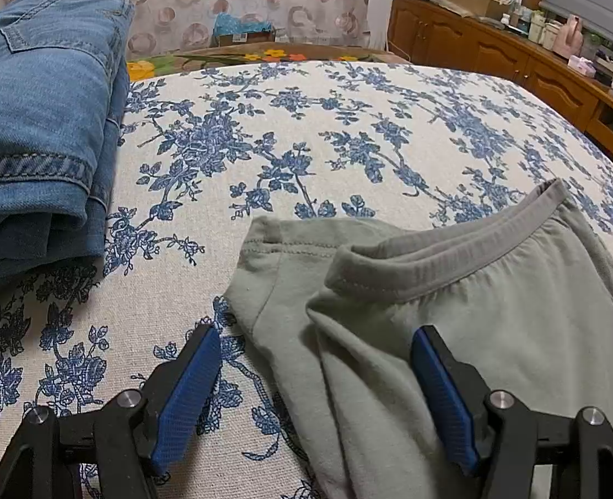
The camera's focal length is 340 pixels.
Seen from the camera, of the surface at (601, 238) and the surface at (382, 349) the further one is the surface at (601, 238).
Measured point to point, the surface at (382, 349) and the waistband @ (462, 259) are 5.3 cm apart.
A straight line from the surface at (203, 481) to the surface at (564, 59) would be 192.9 cm long.
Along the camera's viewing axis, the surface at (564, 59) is 111.6 cm out.
